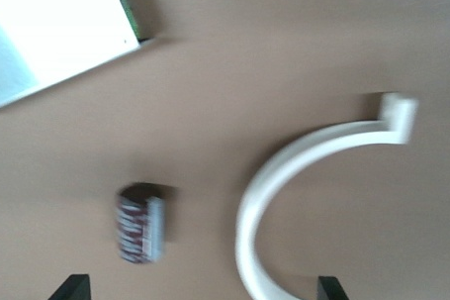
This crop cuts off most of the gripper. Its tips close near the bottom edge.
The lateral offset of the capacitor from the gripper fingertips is 4 cm to the left.
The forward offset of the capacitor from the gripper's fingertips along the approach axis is 8 cm.
